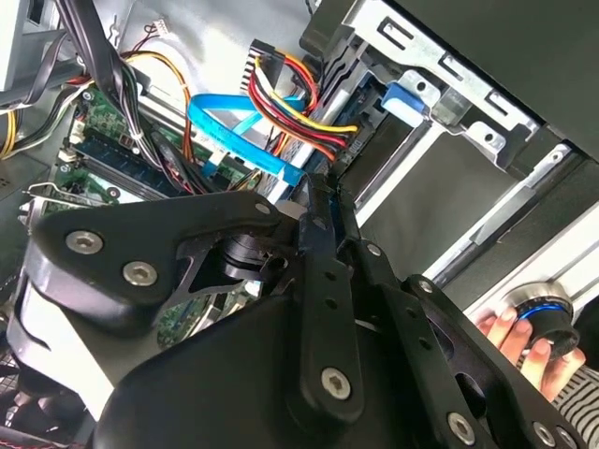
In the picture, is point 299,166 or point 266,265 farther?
point 299,166

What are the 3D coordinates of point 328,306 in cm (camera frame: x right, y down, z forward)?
(0.7, 1.9, 8.3)

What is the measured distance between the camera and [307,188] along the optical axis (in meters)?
0.14

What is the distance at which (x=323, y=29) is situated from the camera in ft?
0.40

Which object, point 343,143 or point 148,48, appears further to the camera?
point 148,48

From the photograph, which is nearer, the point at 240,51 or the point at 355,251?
the point at 355,251

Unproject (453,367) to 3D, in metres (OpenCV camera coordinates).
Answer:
(0.044, 0.040, 0.103)

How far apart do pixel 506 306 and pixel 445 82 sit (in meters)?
0.33

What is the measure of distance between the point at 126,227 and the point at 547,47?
0.443 ft

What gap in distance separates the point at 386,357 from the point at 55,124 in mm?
318

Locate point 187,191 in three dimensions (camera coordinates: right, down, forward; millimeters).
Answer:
(-82, -24, 279)

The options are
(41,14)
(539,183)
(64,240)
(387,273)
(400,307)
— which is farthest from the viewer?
(41,14)

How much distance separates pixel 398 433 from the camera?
0.07 meters

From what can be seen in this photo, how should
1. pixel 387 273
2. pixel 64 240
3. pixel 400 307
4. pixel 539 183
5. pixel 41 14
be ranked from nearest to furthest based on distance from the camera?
pixel 64 240
pixel 400 307
pixel 387 273
pixel 539 183
pixel 41 14

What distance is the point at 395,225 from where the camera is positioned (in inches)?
10.77

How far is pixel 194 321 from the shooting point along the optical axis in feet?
1.08

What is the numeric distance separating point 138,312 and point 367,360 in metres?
0.05

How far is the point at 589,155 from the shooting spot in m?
0.14

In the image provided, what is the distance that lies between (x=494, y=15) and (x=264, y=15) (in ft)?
0.64

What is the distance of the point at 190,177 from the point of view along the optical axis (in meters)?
0.25

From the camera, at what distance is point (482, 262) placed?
161mm

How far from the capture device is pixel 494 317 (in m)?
0.40

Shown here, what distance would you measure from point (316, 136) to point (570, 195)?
0.334ft
